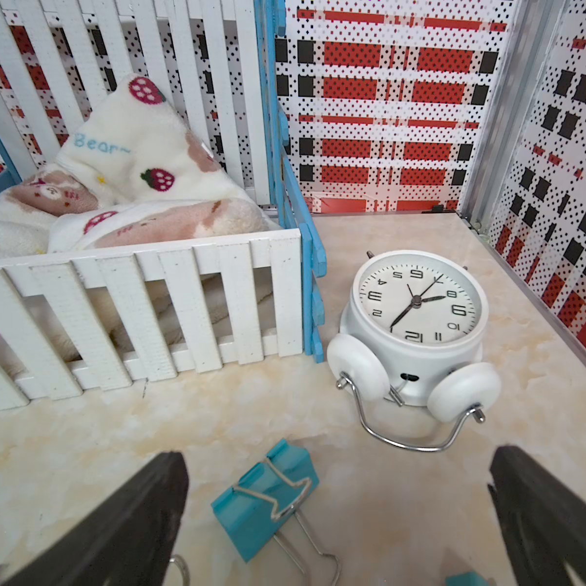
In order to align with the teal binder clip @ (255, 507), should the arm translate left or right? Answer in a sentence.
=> To line up with the teal binder clip @ (255, 507), the gripper must shift left.
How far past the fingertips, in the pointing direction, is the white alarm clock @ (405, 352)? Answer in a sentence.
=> Depth-wise, along the approach, the white alarm clock @ (405, 352) lies in front of the fingers by 11.2 centimeters.
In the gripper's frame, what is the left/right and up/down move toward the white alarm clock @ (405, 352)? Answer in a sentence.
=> The sideways and vertical offset from the gripper's axis to the white alarm clock @ (405, 352) is 4.5 centimeters to the right and 4.3 centimeters down.
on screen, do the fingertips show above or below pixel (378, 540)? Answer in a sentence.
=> The fingertips appear above pixel (378, 540) in the image.
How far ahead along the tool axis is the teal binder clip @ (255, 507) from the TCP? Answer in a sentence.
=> The along-axis distance from the fingertips to the teal binder clip @ (255, 507) works out to 3.8 centimeters.
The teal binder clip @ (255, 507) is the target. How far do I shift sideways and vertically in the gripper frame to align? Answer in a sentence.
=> The in-plane displacement from the gripper axis to the teal binder clip @ (255, 507) amounts to 4.0 centimeters to the left and 7.6 centimeters down.
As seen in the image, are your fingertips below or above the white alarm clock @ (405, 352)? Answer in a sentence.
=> The fingertips appear below the white alarm clock @ (405, 352) in the image.
